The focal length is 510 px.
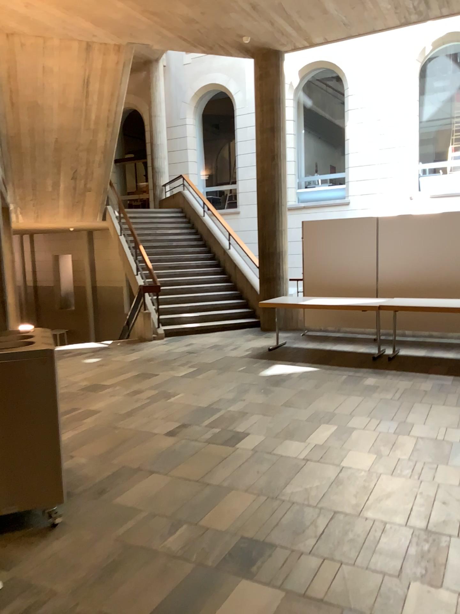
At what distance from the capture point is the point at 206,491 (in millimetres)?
3166

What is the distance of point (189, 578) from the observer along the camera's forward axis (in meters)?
2.34

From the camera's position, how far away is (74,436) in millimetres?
4160

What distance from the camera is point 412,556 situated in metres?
2.45

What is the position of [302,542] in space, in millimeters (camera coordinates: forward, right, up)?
(2604, 373, -1237)

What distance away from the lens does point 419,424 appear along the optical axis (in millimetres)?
4145

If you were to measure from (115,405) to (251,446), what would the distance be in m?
1.68

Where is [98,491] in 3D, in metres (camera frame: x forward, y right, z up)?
(3.20, -0.82, -1.21)

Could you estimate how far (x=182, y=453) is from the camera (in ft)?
12.3

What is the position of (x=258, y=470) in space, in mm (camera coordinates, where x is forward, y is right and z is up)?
(3447, 202, -1150)

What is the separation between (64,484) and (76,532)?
2.05 ft

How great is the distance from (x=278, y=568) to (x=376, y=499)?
890 mm

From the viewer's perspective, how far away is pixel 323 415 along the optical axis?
176 inches

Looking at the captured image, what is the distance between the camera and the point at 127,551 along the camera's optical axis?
256 cm

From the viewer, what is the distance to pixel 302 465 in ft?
11.5
